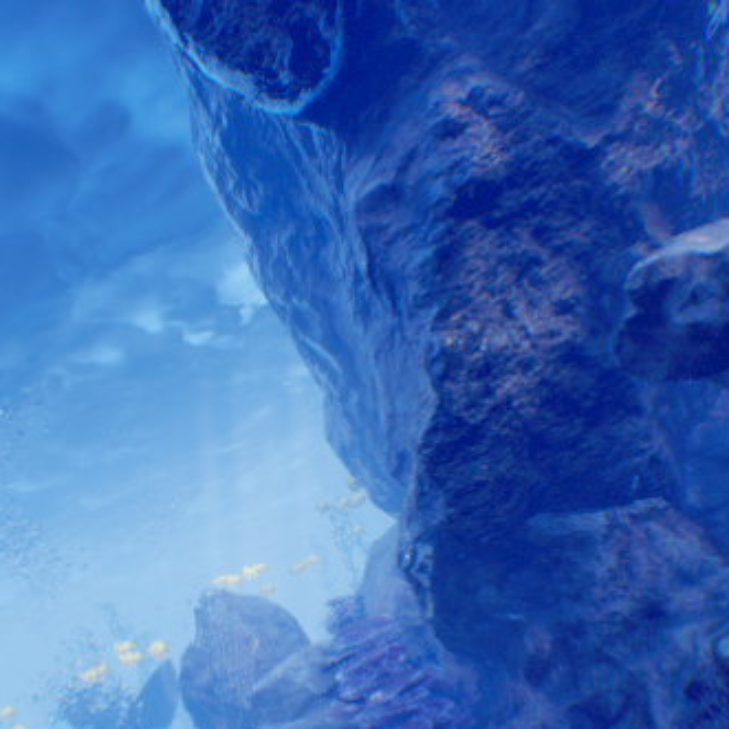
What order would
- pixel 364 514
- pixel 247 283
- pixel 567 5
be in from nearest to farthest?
1. pixel 567 5
2. pixel 247 283
3. pixel 364 514

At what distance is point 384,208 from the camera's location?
22.6ft

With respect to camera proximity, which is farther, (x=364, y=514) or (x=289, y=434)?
(x=364, y=514)

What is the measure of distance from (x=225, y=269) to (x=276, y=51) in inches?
517

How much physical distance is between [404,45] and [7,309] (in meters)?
11.8

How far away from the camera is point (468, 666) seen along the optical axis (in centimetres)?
846

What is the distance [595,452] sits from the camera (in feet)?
22.4

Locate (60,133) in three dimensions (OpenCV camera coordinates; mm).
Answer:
(-5140, -3796, 11956)

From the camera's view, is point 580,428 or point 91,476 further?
point 91,476

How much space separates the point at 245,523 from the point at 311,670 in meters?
54.4

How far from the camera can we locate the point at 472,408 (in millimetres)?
6402

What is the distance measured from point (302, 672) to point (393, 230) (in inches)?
288

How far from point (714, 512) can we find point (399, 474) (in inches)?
163

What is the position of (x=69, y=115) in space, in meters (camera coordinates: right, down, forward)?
(-4.89, -3.99, 11.76)

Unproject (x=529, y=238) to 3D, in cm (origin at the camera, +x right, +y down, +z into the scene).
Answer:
(133, -99, 666)

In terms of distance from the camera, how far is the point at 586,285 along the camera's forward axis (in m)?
6.85

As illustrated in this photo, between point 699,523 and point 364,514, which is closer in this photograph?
point 699,523

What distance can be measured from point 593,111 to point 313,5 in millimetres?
2478

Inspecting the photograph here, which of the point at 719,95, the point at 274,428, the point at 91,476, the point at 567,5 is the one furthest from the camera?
the point at 274,428

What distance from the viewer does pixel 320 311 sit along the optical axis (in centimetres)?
1161

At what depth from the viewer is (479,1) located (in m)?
7.23

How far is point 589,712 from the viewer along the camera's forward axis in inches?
244

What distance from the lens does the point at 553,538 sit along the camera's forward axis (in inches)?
271
